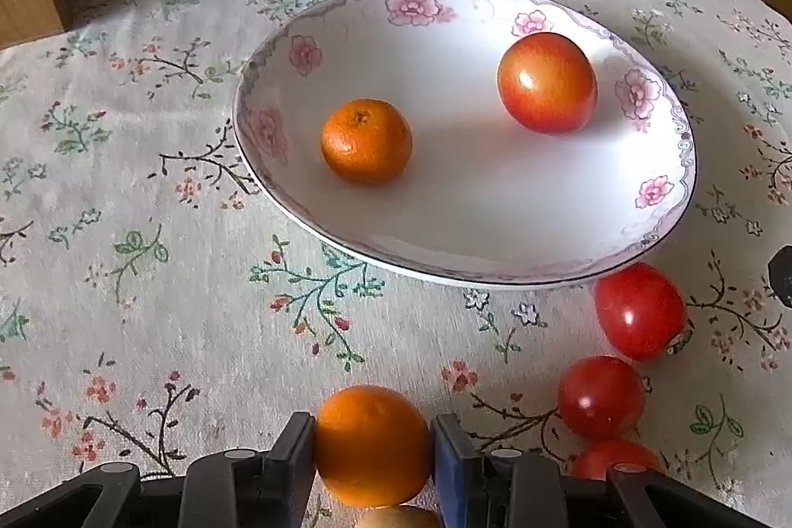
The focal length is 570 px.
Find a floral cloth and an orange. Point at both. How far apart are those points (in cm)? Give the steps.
Floral cloth: at (80, 284), depth ≈ 19.8 cm
Orange: at (371, 438), depth ≈ 13.8 cm
Offset across the image ≈ 11.9 cm
Depth offset = 19.8 − 13.8 = 6.0 cm
Total distance = √(offset across the image² + depth offset²) = √(11.9² + 6.0²) = 13.3 cm
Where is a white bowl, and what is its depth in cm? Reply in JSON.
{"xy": [502, 205], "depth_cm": 21.5}
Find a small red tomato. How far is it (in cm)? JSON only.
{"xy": [642, 311], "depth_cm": 17.3}
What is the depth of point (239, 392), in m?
0.181
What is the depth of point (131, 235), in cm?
21.1
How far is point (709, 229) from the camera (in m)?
0.218
